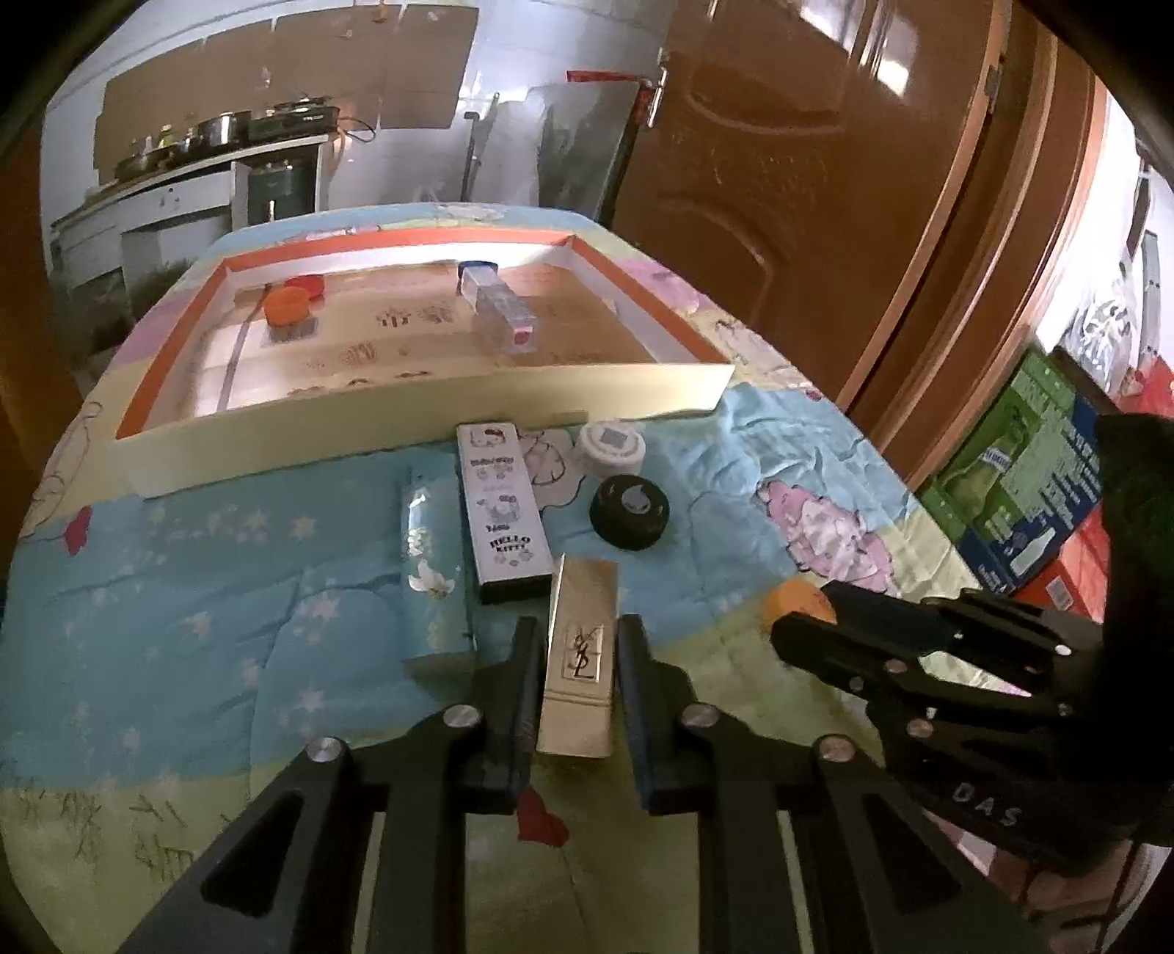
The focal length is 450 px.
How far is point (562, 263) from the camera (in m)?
0.347
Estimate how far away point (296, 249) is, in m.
0.248
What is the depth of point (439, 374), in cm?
21.3
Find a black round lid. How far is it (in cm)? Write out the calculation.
Pixel: (629, 508)
Edge pixels: (595, 494), (664, 529)
Size in pixels = sqrt((664 - 595)^2 + (529 - 494)^2) = 77 px
Real size: about 2.9 cm
Distance = focal length * real size / size in pixels = 450 * 2.9 / 77 = 16.9 cm
